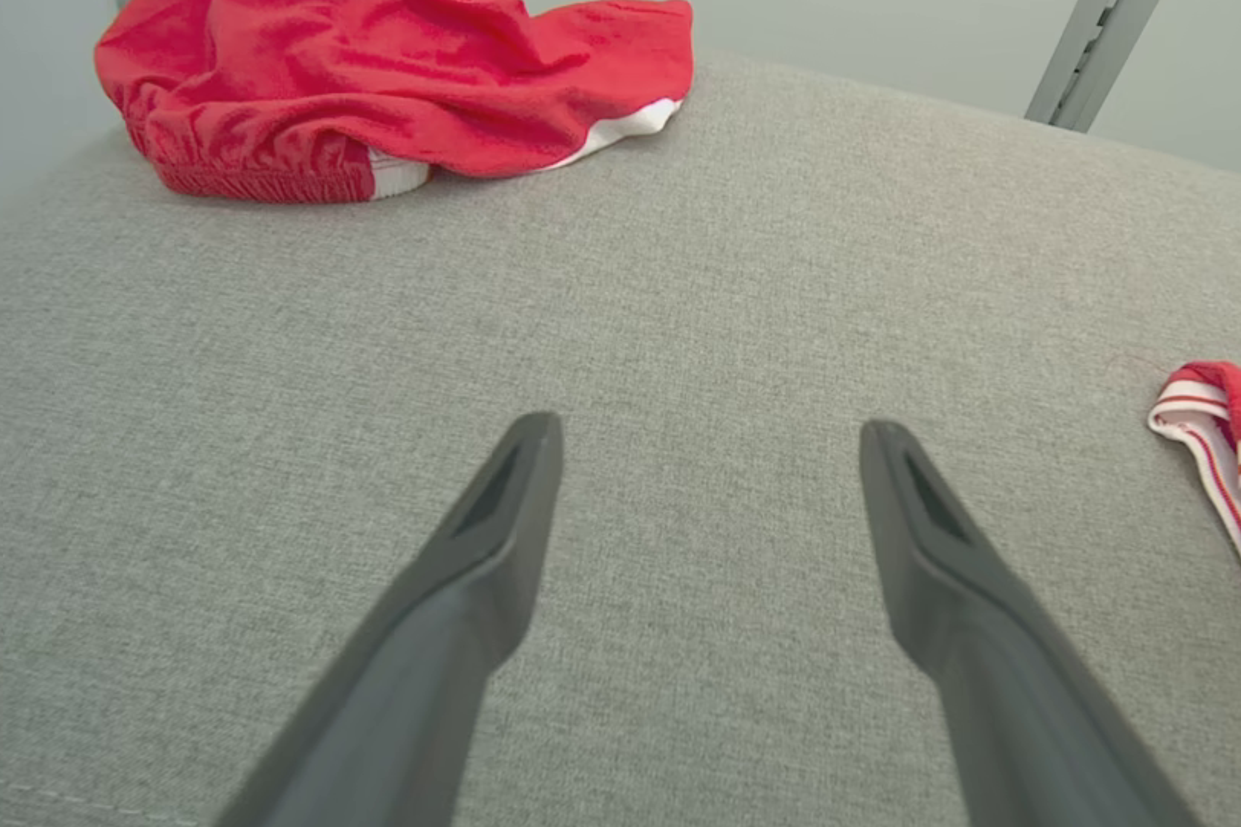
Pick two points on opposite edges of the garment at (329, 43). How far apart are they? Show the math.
Real size ≈ 27.0 cm
Edge pixels: (98, 43), (690, 43)
Size in pixels = 690 - 98 = 592 px
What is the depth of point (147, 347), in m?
0.225
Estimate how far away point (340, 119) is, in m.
0.259
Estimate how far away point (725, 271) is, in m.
0.284
